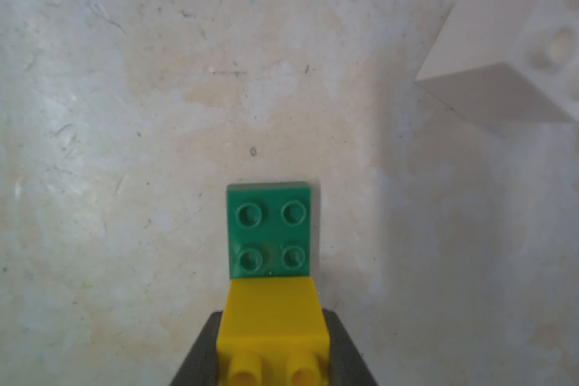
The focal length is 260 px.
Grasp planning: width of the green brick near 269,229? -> 0.030m
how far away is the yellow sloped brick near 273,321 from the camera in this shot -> 0.077m
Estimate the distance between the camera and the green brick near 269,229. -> 0.095m
